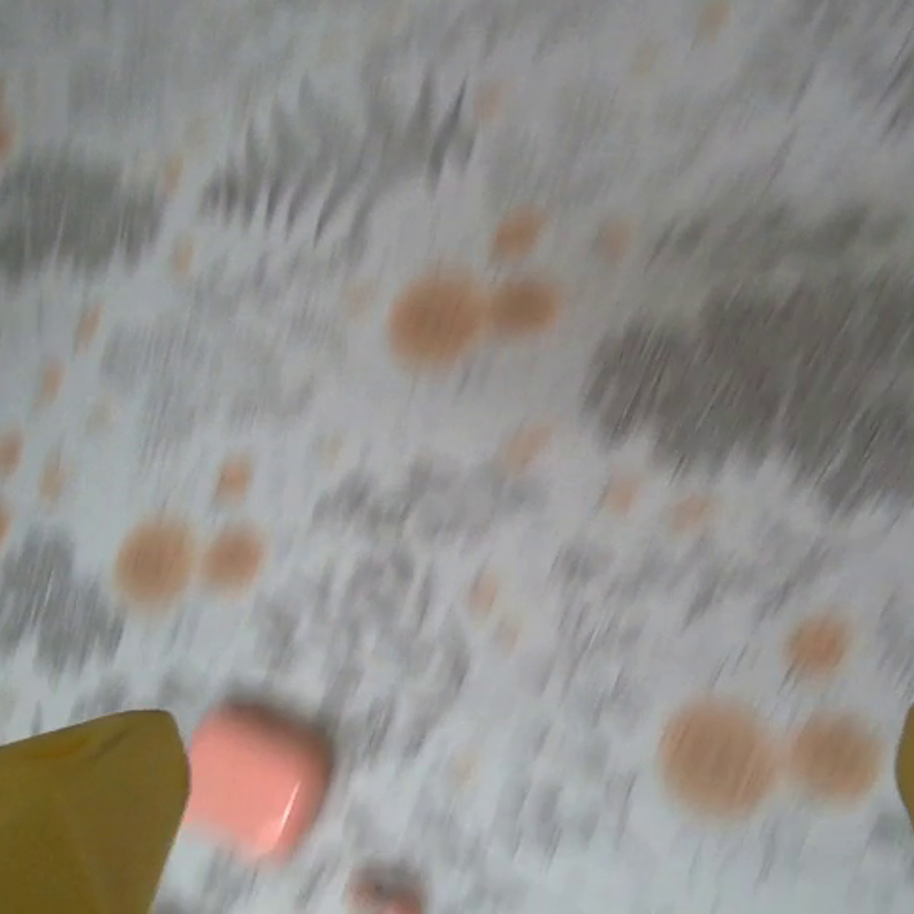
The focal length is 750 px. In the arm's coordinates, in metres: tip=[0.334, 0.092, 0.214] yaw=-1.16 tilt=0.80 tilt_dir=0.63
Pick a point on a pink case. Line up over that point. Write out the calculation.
Pink case: pixel (258, 772)
Where the gripper would land: (661, 724)
Gap right in the picture ≈ -0.154 m
Gap up in the picture ≈ -0.015 m
Picture right, in the arm's axes = (cos(yaw), sin(yaw)) = (cos(-1.16), sin(-1.16)) = (0.399, -0.917)
Picture up, in the arm's axes = (-sin(yaw), cos(yaw)) = (0.917, 0.399)
Move = gap right × picture right + gap up × picture up = -0.154 × (0.399, -0.917) + (-0.015) × (0.917, 0.399) = (-0.075, 0.135) m
Goal = tip + move = (0.334, 0.092) + (-0.075, 0.135) = (0.259, 0.227) m
Distance to move = √((-0.075)² + 0.135²) = 0.154 m
Lined up before the move (within 0.02 m)? 0.154 ≥ 0.02, so no
